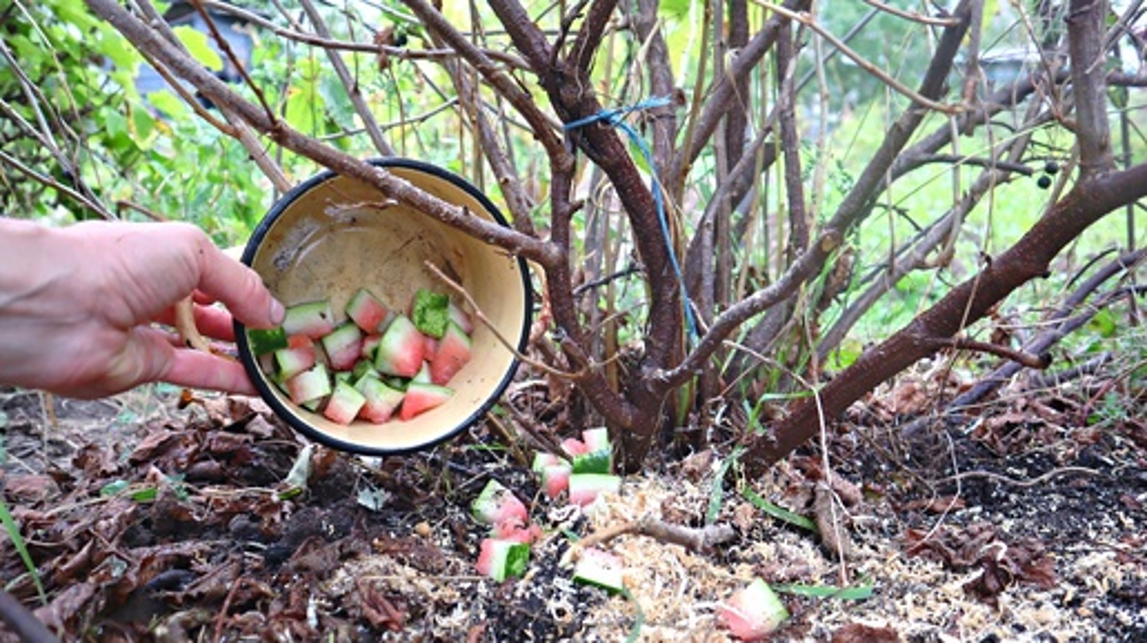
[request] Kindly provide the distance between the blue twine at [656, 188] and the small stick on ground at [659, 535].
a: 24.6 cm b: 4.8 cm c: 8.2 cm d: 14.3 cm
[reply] a
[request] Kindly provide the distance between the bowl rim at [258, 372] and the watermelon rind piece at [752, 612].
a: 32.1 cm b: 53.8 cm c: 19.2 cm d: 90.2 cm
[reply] a
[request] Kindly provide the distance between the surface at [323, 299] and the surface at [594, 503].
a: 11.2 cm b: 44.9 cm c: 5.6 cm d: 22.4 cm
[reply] d
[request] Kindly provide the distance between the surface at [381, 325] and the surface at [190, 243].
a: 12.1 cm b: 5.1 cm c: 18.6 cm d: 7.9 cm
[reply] c
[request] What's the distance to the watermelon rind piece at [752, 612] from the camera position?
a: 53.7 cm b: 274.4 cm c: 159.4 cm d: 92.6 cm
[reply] d
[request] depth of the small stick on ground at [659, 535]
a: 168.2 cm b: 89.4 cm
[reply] b
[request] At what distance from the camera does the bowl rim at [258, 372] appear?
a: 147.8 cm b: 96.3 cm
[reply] b
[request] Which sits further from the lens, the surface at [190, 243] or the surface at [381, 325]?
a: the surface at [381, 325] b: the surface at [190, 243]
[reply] a
